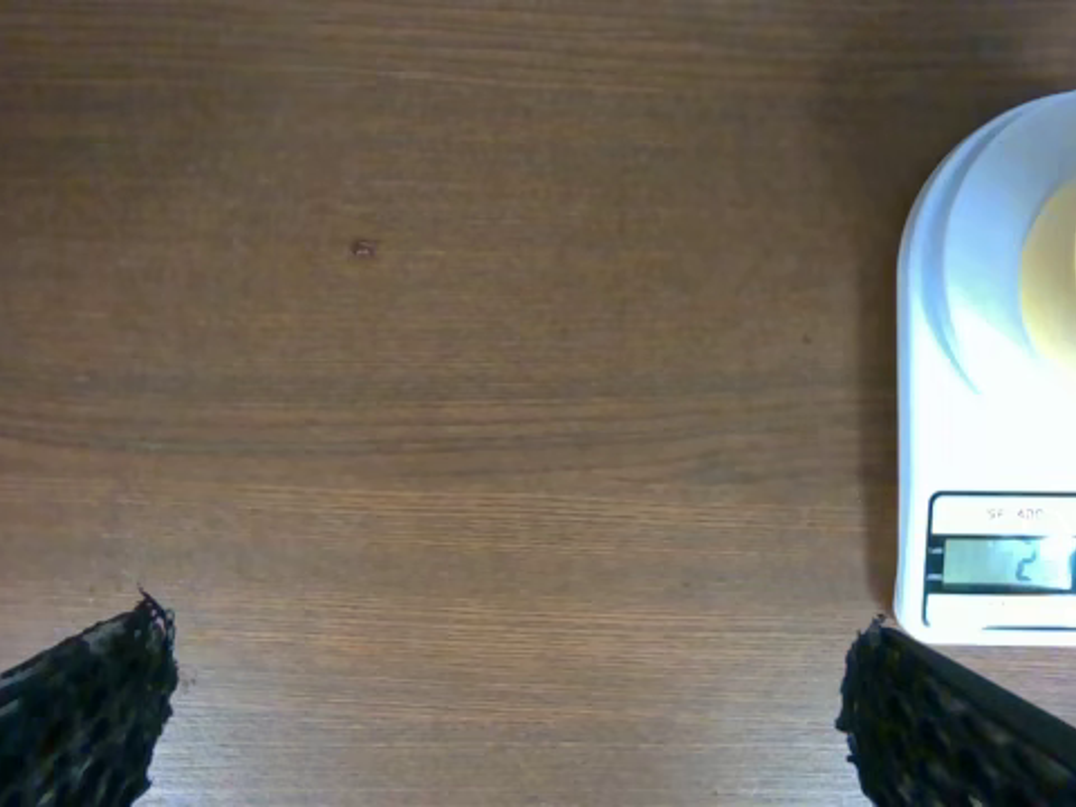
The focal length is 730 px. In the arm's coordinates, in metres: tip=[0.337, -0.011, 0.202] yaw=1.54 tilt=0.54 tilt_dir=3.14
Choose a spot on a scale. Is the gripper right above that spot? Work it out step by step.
Scale: pixel (1065, 485)
Where the gripper would land: (528, 527)
Gap right in the image ≈ 0.212 m
Gap up in the image ≈ 0.020 m
Image right, in the arm's axes = (cos(yaw), sin(yaw)) = (cos(1.54), sin(1.54)) = (0.031, 1.000)
Image up, in the arm's axes = (-sin(yaw), cos(yaw)) = (-1.000, 0.031)
Move = gap right × image right + gap up × image up = 0.212 × (0.031, 1.000) + 0.020 × (-1.000, 0.031) = (-0.013, 0.213) m
New position = tip + move = (0.337, -0.011) + (-0.013, 0.213) = (0.324, 0.202) m
Length of the move = √((-0.013)² + 0.213²) = 0.213 m
Lined up (within 0.02 m)? 0.213 ≥ 0.02, so no
